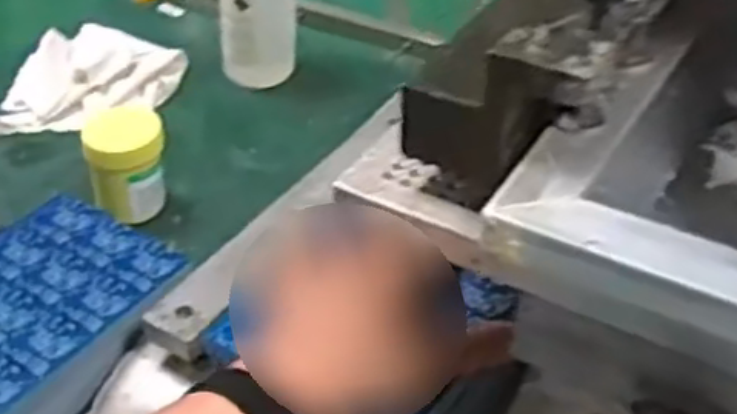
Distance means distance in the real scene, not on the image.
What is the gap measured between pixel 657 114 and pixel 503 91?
4.36 inches

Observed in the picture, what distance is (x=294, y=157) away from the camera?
0.879 metres

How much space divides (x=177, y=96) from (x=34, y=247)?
0.319 metres

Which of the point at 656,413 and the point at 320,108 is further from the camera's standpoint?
the point at 320,108

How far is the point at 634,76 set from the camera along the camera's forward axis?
50.0 cm

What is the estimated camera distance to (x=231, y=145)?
0.890 meters

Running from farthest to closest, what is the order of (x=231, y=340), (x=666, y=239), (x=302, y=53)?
(x=302, y=53)
(x=231, y=340)
(x=666, y=239)

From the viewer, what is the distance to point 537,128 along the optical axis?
18.17 inches

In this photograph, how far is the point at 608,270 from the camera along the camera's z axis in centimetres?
40.0

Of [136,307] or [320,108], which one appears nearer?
[136,307]

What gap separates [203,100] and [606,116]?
1.874 ft

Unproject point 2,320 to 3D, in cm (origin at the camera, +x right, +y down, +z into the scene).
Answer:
(-24.6, 7.7, 62.8)

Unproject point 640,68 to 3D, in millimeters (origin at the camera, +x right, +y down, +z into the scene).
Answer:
(133, -68, 505)

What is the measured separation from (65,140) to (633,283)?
626 mm

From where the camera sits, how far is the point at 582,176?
43.5 cm

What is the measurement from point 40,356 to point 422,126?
0.299 meters

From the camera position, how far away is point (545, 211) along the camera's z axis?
0.415 metres

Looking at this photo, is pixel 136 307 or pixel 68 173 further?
pixel 68 173

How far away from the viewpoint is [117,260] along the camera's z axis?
2.225 ft

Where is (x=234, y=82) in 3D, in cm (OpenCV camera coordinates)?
(-13.5, -12.6, 97.6)

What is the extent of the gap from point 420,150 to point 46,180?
0.474 meters

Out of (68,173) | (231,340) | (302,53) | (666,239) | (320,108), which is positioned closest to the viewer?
(666,239)

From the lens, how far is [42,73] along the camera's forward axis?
93.2 cm
